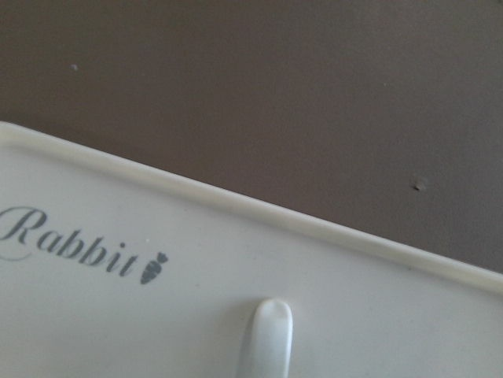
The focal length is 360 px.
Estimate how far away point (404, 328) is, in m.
0.164
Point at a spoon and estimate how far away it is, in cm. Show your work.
Pixel: (272, 337)
Endpoints: (245, 336), (291, 343)
Apparent span = sqrt((291 - 245)^2 + (343 - 336)^2) = 47 px
Real span ≈ 2.1 cm
Distance = focal length * real span / apparent span = 360 * 2.1 / 47 = 16.1 cm
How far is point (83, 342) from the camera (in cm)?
17.1
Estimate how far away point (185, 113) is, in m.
0.173
